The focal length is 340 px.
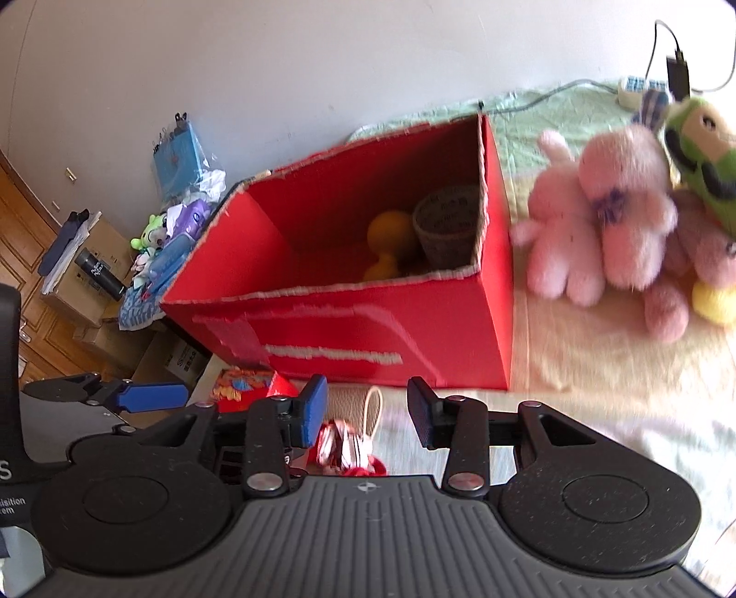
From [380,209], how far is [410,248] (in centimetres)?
5.7

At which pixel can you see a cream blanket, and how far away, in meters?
[598, 359], 0.213 meters

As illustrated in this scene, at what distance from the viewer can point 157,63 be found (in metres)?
0.538

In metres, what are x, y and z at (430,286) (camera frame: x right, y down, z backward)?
(0.027, -0.009, -0.160)

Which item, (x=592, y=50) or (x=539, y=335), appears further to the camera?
(x=592, y=50)

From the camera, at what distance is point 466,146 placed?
25.7 centimetres

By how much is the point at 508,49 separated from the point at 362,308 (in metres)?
0.574

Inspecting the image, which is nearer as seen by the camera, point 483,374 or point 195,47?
point 483,374

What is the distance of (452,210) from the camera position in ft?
0.999

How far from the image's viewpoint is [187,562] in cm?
3.4

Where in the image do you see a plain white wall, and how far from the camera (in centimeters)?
(322,69), 54.7 centimeters

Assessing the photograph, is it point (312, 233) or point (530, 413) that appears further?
point (312, 233)

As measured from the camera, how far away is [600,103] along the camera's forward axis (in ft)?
1.247

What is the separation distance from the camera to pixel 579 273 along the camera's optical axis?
0.711 feet

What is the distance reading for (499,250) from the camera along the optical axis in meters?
0.208

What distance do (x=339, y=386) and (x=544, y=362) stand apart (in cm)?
16.5

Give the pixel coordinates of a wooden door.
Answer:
[23,239]

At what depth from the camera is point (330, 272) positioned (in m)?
0.373

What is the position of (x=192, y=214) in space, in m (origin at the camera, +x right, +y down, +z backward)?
(-0.411, -0.211, -0.690)

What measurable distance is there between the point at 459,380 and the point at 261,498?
19.5 cm
